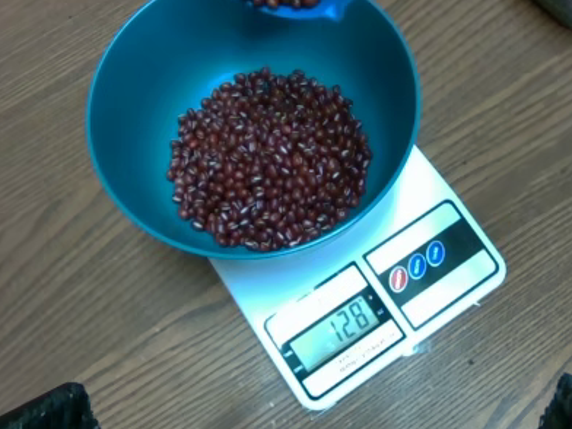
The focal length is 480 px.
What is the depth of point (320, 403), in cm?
27.8
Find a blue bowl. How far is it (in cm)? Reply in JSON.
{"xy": [196, 38], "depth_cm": 28.5}
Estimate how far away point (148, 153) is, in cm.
28.0
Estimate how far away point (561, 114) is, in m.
0.34
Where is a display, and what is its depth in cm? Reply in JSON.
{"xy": [350, 321], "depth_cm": 28.9}
